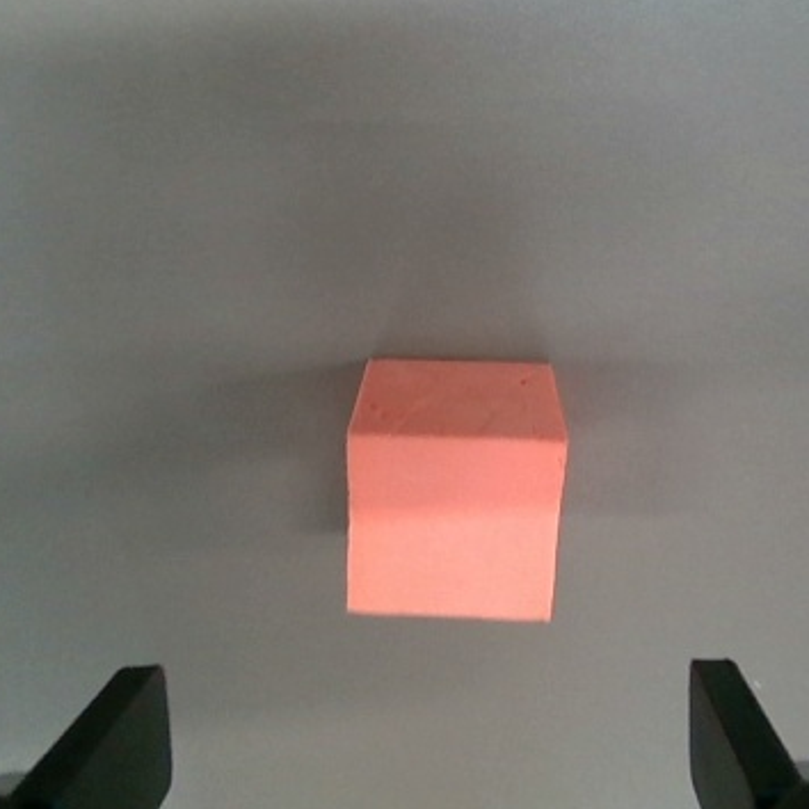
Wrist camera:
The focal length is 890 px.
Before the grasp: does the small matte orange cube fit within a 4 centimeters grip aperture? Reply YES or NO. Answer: NO
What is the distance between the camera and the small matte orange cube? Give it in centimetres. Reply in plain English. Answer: Looking through the camera, the small matte orange cube is about 25.3 centimeters away.
